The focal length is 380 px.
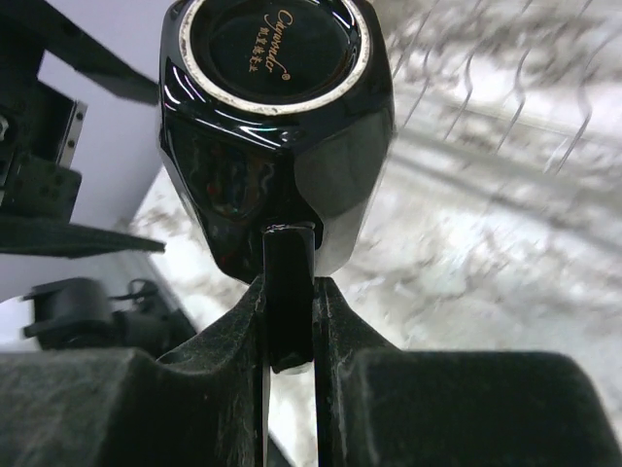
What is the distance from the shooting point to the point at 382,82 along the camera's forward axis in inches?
3.84

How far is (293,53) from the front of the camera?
95 millimetres

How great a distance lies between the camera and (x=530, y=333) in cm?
24.3

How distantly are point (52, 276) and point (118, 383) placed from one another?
75.6cm

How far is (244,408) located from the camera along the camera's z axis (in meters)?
0.07

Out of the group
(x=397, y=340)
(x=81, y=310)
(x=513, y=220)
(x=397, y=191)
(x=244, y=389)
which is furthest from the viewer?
(x=81, y=310)

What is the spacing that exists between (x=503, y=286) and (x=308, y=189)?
0.21m

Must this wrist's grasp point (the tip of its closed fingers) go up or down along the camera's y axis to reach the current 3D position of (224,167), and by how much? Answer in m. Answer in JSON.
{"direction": "up", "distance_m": 0.034}

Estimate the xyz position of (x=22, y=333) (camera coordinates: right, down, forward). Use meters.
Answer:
(-0.267, 0.090, 0.348)

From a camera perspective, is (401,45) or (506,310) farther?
(401,45)

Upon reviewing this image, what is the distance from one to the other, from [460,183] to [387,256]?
0.08 metres

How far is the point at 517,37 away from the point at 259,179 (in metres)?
0.32

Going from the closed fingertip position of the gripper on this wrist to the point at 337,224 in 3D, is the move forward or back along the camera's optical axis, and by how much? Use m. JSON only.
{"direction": "back", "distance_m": 0.026}

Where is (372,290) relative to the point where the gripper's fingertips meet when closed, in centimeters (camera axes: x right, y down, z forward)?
(5.7, 2.8, 17.3)

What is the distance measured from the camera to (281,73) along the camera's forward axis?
9.4cm

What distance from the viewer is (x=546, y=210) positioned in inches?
10.12

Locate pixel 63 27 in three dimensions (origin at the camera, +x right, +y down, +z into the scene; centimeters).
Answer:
(-13.5, -11.3, 20.5)

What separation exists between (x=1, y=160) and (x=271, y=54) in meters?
0.20

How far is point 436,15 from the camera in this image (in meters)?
0.36

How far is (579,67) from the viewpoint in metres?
0.27

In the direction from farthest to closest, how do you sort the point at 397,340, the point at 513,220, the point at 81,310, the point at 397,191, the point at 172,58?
1. the point at 81,310
2. the point at 397,191
3. the point at 397,340
4. the point at 513,220
5. the point at 172,58

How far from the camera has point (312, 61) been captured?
0.10 m

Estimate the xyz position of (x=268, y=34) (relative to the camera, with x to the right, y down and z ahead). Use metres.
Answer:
(-0.011, -0.051, 0.096)

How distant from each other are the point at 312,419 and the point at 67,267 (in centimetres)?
55.2

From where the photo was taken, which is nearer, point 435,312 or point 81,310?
point 435,312

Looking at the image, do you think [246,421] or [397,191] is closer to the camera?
[246,421]

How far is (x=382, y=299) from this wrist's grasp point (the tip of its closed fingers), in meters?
0.18
